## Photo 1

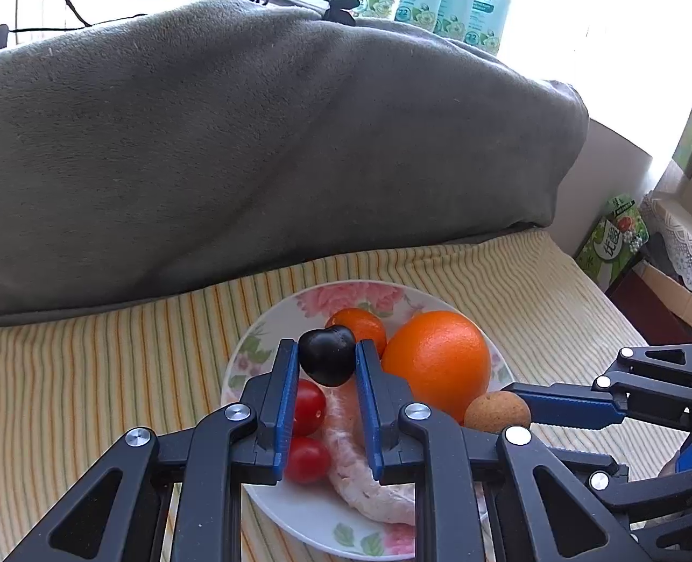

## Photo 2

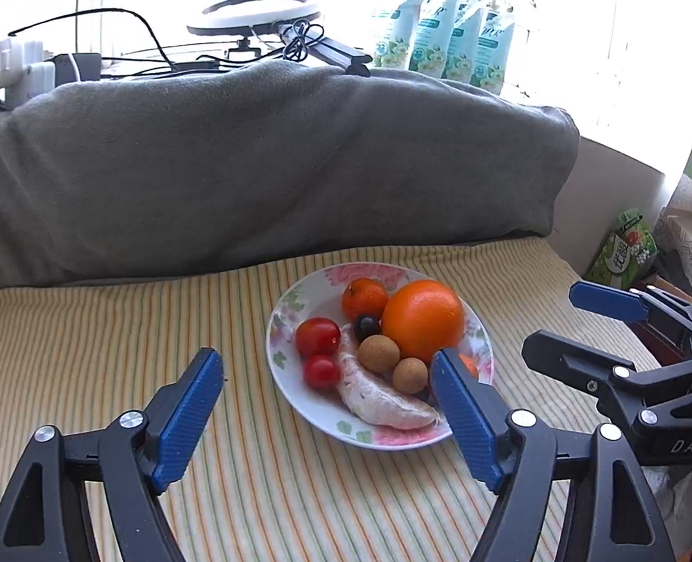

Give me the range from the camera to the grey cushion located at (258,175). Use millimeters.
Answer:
256
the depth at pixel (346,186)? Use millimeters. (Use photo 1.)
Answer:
234
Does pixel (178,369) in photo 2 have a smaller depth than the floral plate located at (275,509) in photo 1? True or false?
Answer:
False.
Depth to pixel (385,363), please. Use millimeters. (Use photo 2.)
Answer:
218
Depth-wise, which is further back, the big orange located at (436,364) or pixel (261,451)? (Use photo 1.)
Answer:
big orange located at (436,364)
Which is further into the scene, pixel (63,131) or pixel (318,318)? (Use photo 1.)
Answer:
pixel (318,318)
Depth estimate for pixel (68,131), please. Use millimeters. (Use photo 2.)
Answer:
166
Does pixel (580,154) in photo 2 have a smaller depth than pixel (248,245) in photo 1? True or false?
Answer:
False.
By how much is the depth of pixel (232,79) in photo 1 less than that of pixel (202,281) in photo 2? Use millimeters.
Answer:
153
